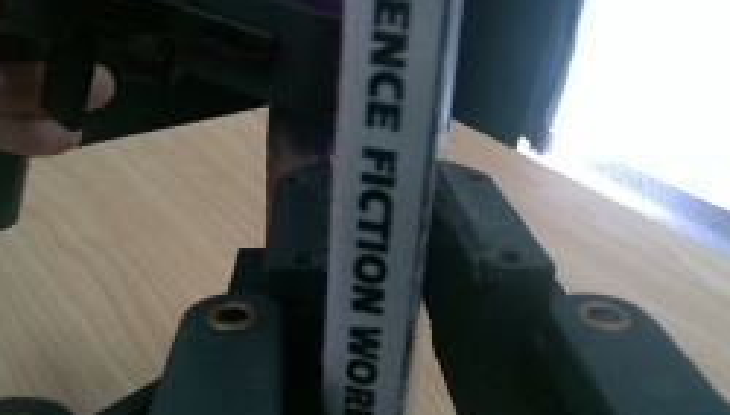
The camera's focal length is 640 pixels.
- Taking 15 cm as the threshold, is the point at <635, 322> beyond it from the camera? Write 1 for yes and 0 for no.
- 0
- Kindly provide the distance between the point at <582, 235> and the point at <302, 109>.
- 38.1 cm
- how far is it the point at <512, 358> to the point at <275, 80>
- 8.7 cm
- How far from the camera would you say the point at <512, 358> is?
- 7.7 cm
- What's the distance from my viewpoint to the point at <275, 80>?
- 14.0 cm
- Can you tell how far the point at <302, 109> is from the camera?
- 14.3 cm
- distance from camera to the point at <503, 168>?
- 56.2 cm
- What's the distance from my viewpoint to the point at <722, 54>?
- 163.5 cm
